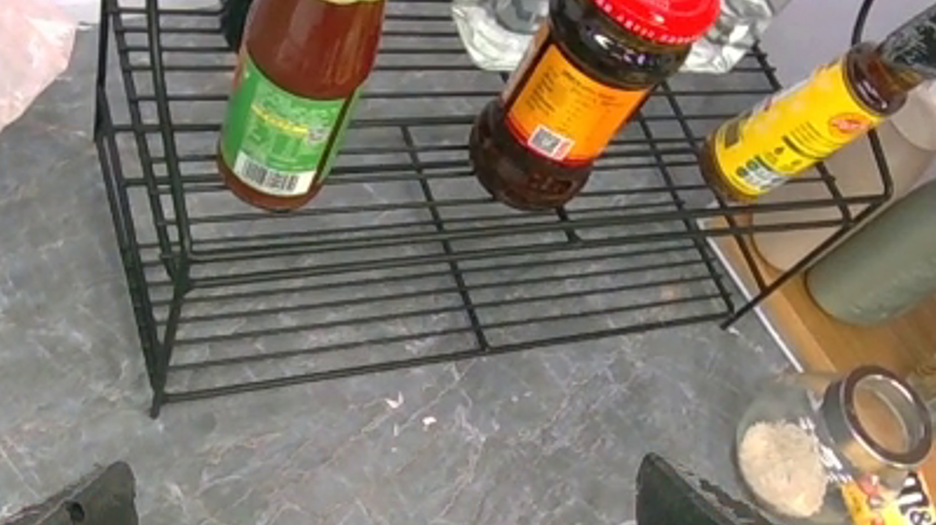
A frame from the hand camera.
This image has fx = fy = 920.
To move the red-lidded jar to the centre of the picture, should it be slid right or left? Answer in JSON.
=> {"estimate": "left"}
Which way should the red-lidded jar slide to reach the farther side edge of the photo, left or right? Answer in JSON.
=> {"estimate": "left"}
